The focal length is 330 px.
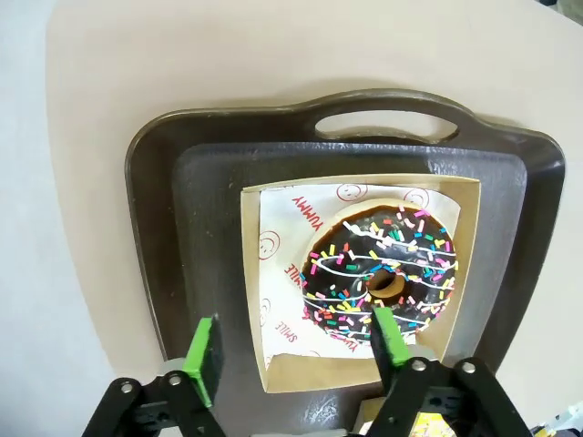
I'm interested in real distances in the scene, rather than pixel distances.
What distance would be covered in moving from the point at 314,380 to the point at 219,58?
22.3 cm

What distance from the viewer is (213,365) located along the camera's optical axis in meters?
0.118

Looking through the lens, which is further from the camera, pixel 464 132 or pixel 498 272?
pixel 498 272

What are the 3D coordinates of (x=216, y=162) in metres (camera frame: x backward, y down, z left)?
(-0.185, -0.035, 0.043)

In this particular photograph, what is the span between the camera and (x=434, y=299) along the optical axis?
189 mm

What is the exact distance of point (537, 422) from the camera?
1.254ft

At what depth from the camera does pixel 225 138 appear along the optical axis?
176 millimetres

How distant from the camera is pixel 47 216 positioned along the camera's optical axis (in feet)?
0.625

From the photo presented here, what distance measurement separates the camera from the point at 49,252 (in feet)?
0.658

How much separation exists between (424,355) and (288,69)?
0.514 ft

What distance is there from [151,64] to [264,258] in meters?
0.134

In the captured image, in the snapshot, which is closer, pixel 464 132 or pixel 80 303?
pixel 464 132

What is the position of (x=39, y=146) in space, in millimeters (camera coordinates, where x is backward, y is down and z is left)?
(-173, -52, 170)

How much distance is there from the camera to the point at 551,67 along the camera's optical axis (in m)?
0.174

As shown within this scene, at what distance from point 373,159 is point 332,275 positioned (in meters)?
0.072

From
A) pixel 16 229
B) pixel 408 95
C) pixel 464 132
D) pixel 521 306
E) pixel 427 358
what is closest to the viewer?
pixel 427 358

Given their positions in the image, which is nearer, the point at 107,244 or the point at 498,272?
the point at 107,244

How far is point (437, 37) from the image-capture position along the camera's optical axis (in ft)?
0.549

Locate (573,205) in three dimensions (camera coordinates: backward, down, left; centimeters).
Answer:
(-21.8, -1.6, -25.4)

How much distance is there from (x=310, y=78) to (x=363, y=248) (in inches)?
3.91

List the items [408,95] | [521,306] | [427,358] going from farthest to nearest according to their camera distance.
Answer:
[521,306], [408,95], [427,358]

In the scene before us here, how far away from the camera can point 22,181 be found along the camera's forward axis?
179mm

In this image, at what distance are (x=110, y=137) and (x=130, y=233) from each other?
64 millimetres
